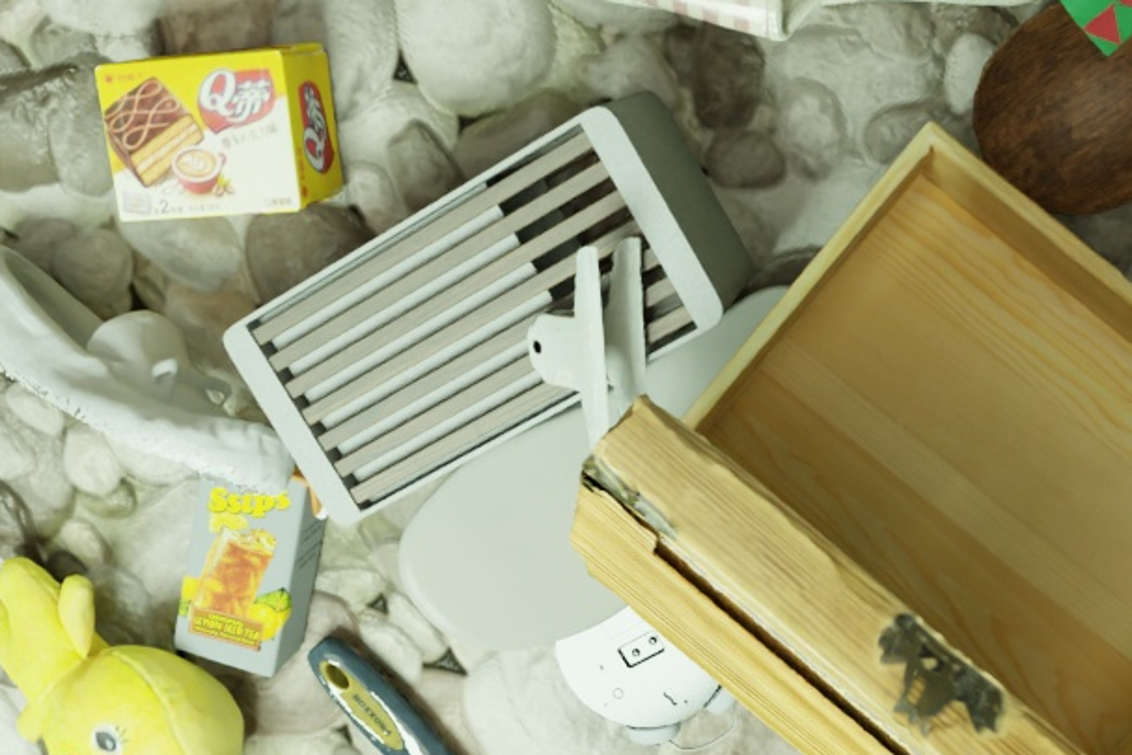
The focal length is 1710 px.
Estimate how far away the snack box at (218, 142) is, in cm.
90.3
